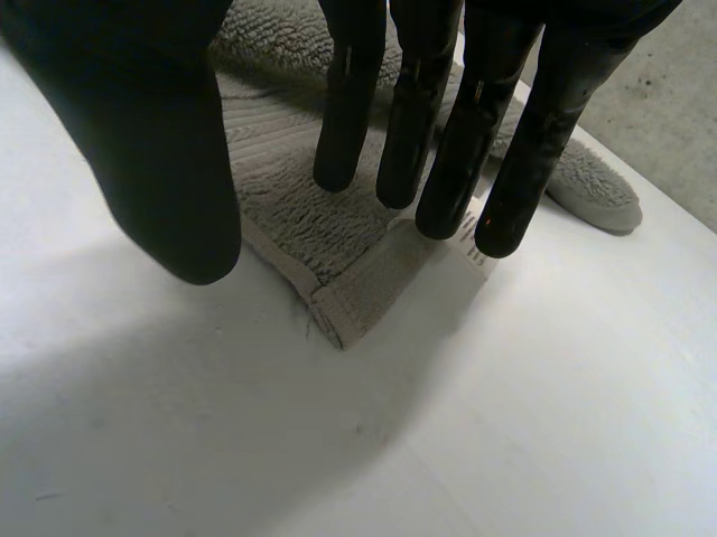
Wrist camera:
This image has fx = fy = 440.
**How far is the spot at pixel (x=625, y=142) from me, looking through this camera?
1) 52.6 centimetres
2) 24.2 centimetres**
1

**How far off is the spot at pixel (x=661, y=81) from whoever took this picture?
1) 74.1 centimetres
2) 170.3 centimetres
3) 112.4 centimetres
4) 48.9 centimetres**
4

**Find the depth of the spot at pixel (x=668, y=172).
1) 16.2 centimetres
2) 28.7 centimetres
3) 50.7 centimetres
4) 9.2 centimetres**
3

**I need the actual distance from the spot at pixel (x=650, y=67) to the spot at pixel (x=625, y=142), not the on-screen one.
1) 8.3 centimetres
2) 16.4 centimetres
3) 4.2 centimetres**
1

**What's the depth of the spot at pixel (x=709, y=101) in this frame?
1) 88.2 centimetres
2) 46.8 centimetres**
2

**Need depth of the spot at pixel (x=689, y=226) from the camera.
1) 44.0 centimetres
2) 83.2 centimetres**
1

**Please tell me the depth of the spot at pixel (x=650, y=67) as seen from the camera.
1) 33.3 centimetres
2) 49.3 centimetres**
2

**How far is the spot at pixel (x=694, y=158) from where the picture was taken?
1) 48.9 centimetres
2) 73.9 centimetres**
1

